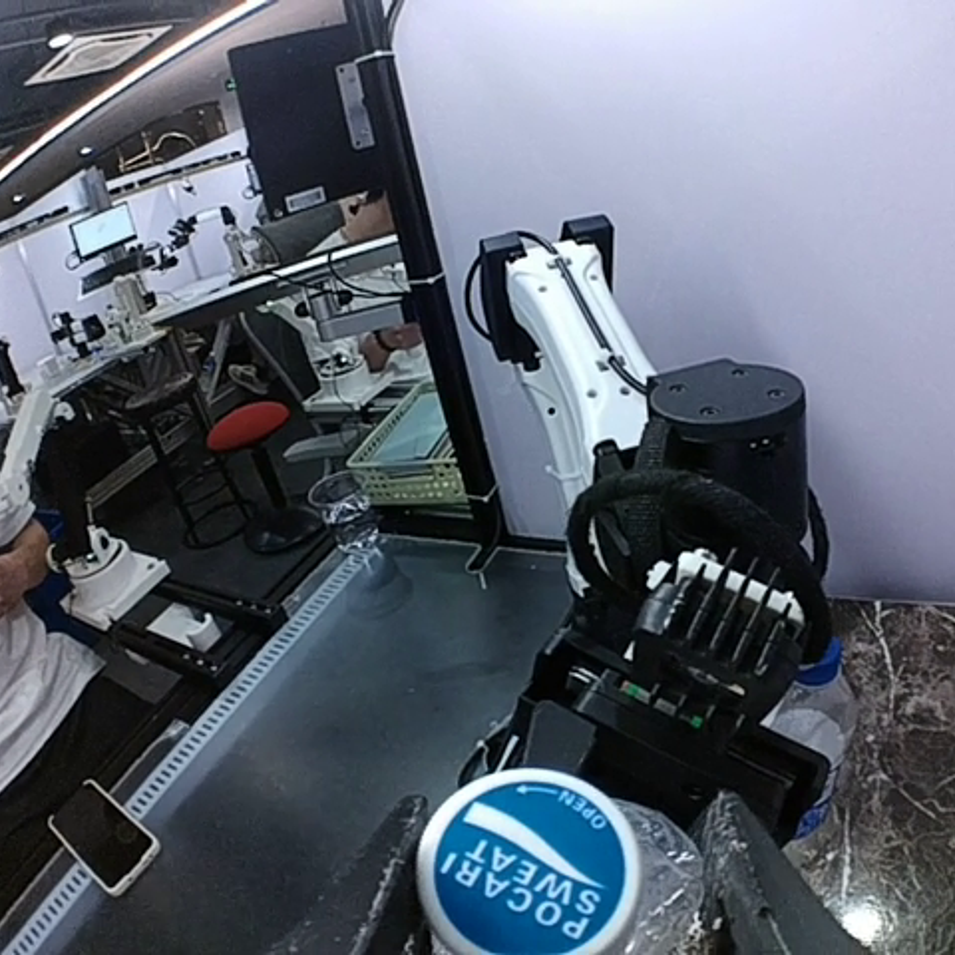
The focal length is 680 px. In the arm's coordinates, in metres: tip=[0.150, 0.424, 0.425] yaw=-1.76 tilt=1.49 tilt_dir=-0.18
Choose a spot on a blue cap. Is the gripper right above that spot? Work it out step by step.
Blue cap: pixel (530, 864)
Spot straight below the gripper: (568, 826)
Error right in the image ≈ -0.003 m
Error up in the image ≈ -0.013 m
Image right, in the arm's axes = (cos(yaw), sin(yaw)) = (cos(-1.76), sin(-1.76)) = (-0.188, -0.982)
Image up, in the arm's axes = (-sin(yaw), cos(yaw)) = (0.982, -0.188)
Move = error right · image right + error up · image up = -0.003 · (-0.188, -0.982) + (-0.013) · (0.982, -0.188) = (-0.012, 0.005) m
New position = tip + move = (0.150, 0.424) + (-0.012, 0.005) = (0.138, 0.429) m
Distance to move = √((-0.012)² + 0.005²) = 0.013 m
Lined up (within 0.02 m)? 0.013 < 0.02, so yes
